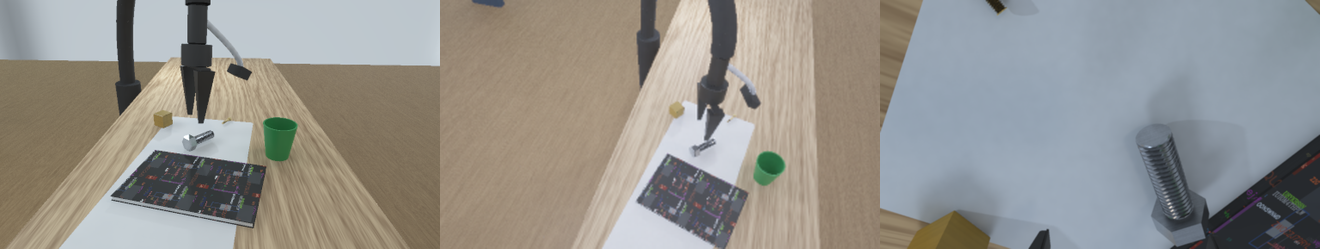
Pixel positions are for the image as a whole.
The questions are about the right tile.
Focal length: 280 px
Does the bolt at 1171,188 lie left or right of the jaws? right
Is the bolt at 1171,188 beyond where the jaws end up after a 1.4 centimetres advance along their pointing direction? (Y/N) Y.
